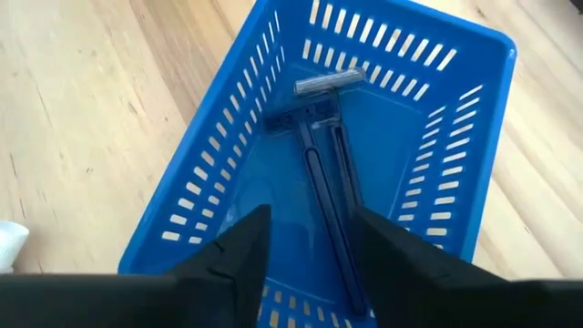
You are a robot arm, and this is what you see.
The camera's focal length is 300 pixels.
### In the photo, does the white cap appear to the left of the hand?
yep

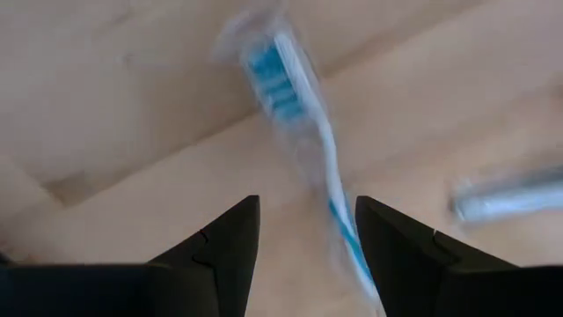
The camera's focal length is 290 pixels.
### In the photo, does the bagged toothbrush at (x=259, y=45) appear to the left of the hand?
yep

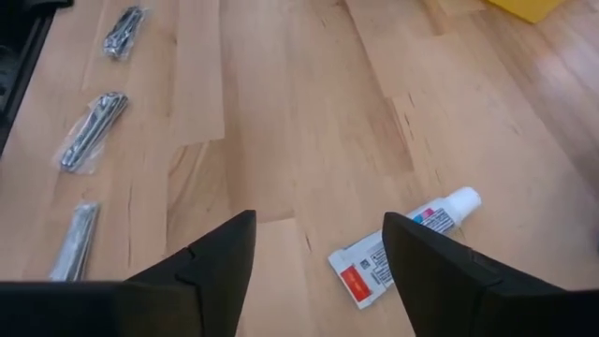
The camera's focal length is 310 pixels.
### In the photo, does the small white toothpaste tube appear to the left of the hand?
nope

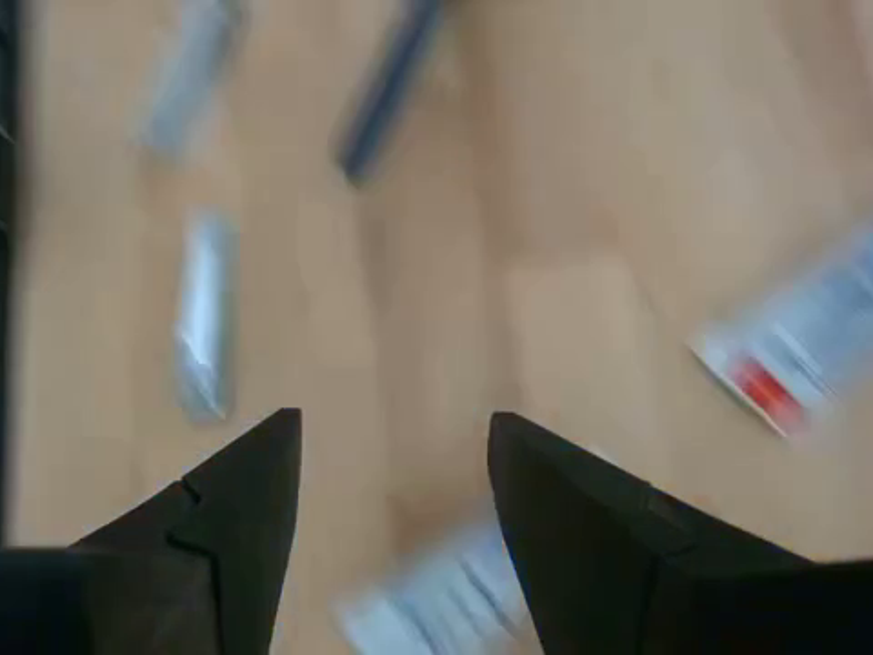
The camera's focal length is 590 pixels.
### In the photo, does the toothpaste tube at (x=786, y=355) appear to the left of the hand?
nope

